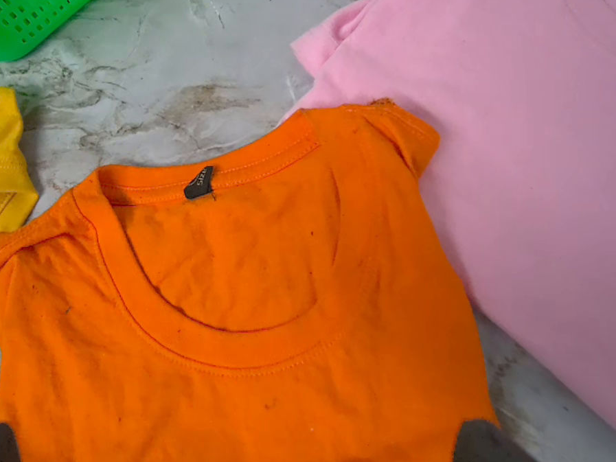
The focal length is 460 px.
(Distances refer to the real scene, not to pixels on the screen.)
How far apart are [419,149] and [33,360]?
0.225 m

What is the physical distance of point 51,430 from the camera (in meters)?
0.227

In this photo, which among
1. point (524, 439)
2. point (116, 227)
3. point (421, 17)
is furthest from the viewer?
point (421, 17)

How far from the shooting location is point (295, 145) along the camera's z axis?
0.255 meters

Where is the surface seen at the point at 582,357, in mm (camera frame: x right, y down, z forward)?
(119, 51, 234)

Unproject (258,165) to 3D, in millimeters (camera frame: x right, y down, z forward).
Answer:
(-30, -36, 263)

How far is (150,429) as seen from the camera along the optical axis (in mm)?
228

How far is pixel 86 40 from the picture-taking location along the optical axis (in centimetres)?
31.9

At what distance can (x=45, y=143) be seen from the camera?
11.75 inches

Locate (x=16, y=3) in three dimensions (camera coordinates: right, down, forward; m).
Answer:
(-0.194, -0.141, 0.269)

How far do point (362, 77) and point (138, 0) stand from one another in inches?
7.39

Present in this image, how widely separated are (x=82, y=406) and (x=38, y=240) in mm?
91

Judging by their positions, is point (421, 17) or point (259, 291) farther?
point (421, 17)

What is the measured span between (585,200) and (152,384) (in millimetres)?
234

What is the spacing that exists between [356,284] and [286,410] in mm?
64

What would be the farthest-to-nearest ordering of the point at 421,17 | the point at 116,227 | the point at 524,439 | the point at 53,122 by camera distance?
the point at 53,122 > the point at 421,17 > the point at 116,227 > the point at 524,439

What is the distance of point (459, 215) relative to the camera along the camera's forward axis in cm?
24.6

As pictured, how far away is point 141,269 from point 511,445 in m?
0.206

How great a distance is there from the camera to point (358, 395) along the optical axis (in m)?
0.227

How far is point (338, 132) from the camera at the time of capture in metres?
0.235

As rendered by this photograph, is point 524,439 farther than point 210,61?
No

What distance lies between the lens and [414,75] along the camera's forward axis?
0.271 meters

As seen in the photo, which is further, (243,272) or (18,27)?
(18,27)
